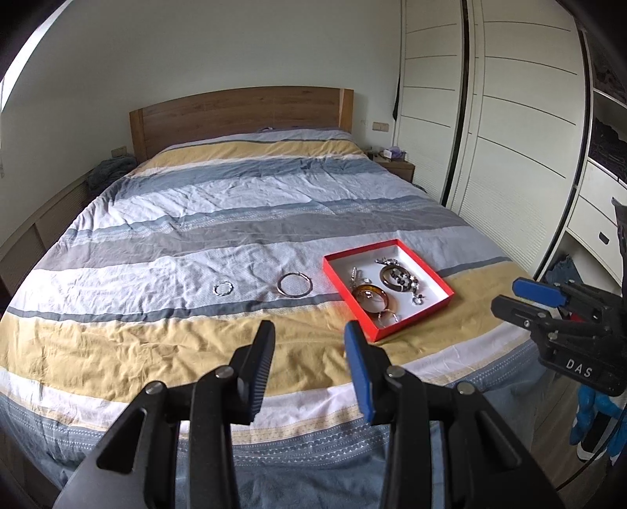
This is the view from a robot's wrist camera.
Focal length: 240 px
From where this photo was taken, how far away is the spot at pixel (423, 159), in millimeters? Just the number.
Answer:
1710
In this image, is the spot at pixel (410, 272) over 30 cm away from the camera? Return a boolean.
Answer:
true
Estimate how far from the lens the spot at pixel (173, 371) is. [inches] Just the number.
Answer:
12.0
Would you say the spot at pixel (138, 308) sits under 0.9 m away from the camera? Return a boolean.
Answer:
true
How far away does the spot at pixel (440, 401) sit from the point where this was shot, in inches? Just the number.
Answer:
2.6
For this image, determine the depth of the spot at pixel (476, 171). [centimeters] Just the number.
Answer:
121.7
